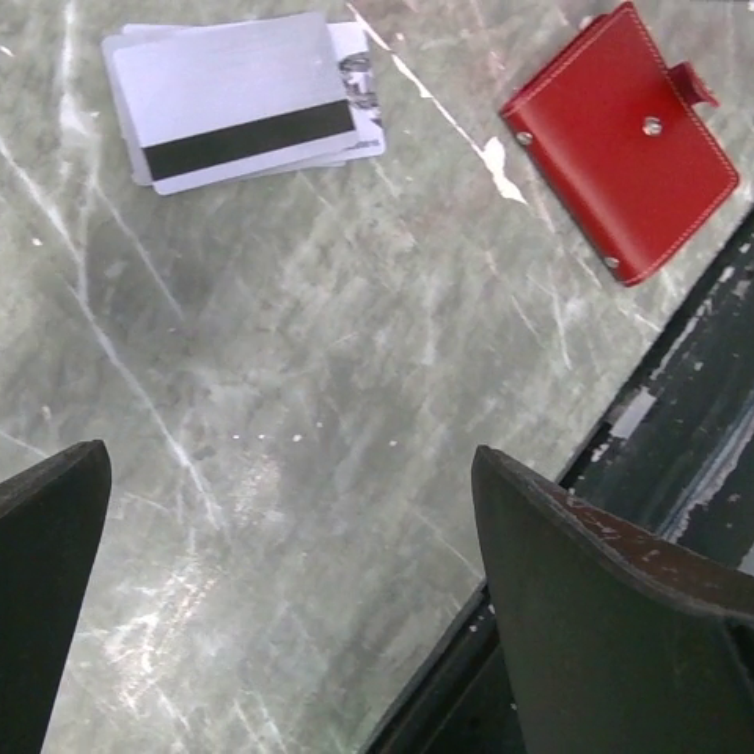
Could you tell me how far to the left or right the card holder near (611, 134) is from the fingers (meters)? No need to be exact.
0.14 m to the right to line up with the card holder near (611, 134).
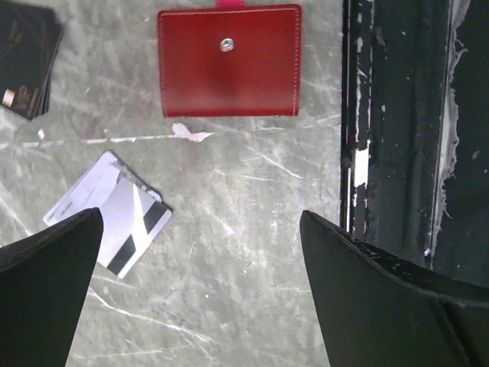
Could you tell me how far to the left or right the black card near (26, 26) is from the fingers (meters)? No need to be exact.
0.15 m to the left to line up with the black card near (26, 26).
